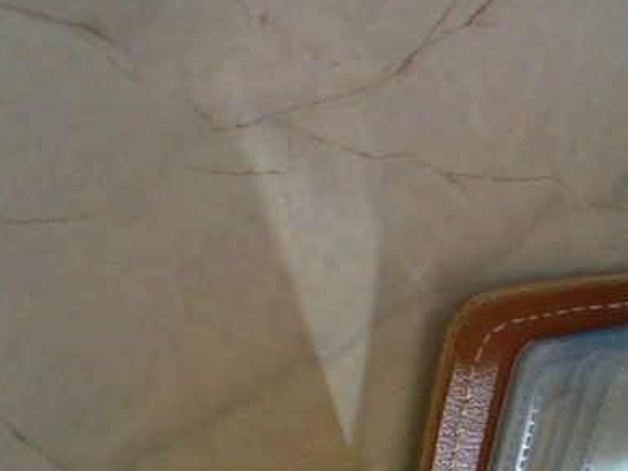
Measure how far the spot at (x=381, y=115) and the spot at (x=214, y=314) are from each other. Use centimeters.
about 2.8 centimeters

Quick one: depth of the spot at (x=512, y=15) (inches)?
about 2.6 inches

